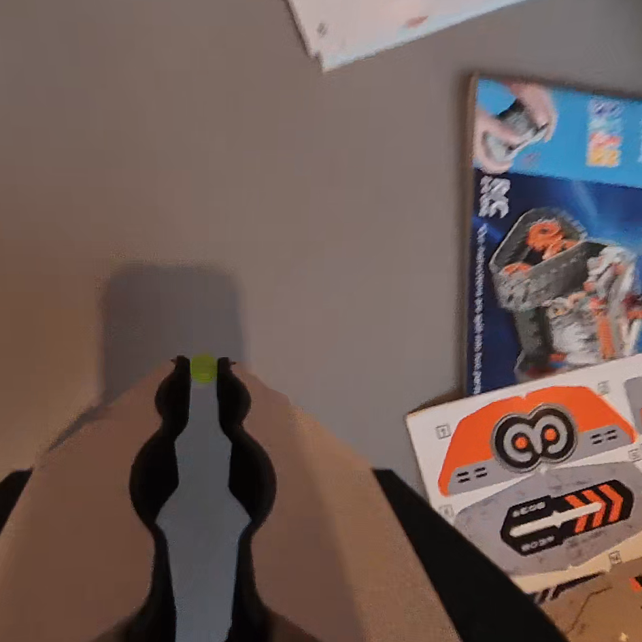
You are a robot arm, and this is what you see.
camera depth of pixel (619,305) (centimetres) = 24.0
pixel (378,324) distance to camera (centimetres) = 21.0
pixel (29,557)-to-pixel (602,361) depth gap (centimetres) = 16.5
